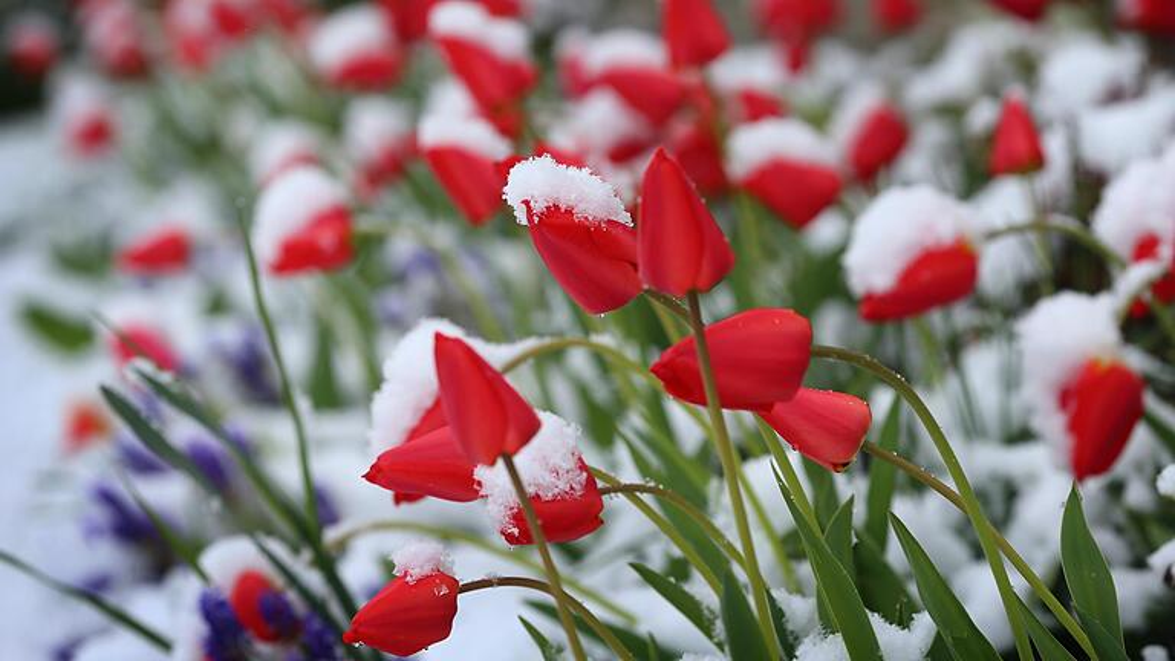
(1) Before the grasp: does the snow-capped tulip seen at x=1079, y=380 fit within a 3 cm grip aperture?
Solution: Nope
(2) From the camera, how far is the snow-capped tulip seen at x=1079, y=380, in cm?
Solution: 70.3 cm
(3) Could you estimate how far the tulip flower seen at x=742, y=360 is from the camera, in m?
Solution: 0.539 m
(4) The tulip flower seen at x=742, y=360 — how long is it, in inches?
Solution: 2.0 in
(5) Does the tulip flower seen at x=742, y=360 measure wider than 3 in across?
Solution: Nope
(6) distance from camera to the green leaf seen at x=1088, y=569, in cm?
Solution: 62.0 cm
